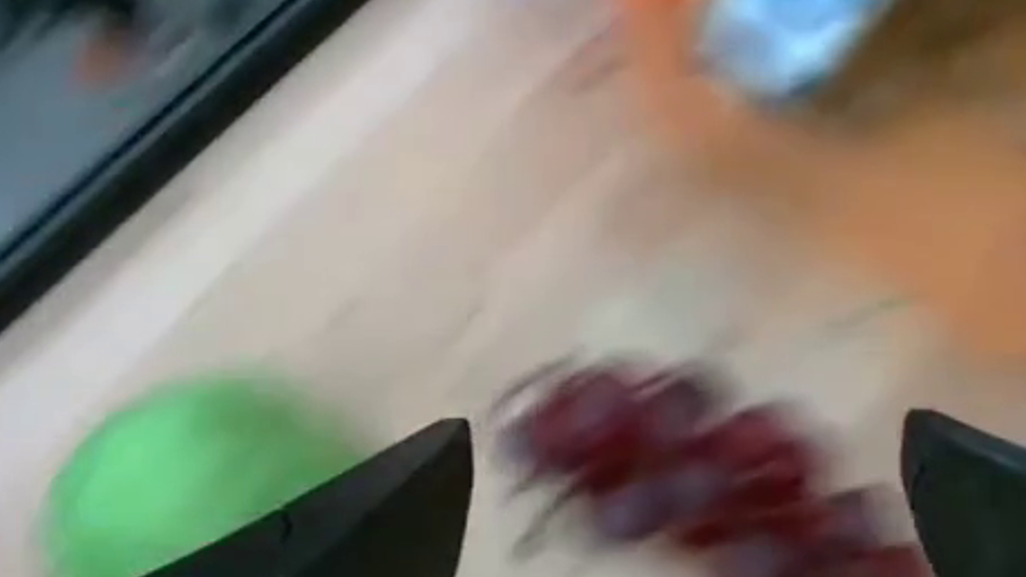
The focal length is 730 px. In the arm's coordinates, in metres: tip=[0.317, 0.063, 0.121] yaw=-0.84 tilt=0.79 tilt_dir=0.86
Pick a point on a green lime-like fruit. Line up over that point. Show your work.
Green lime-like fruit: pixel (175, 470)
Going straight down, the gripper lands at: (706, 546)
Error right in the image ≈ -0.141 m
Error up in the image ≈ 0.015 m
Image right, in the arm's axes = (cos(yaw), sin(yaw)) = (cos(-0.84), sin(-0.84)) = (0.667, -0.745)
Image up, in the arm's axes = (-sin(yaw), cos(yaw)) = (0.745, 0.667)
Move = error right · image right + error up · image up = -0.141 · (0.667, -0.745) + 0.015 · (0.745, 0.667) = (-0.083, 0.115) m
Goal = tip + move = (0.317, 0.063) + (-0.083, 0.115) = (0.234, 0.178) m
Length of the move = √((-0.083)² + 0.115²) = 0.142 m
Already lined up (within 0.02 m)? 0.142 ≥ 0.02, so no
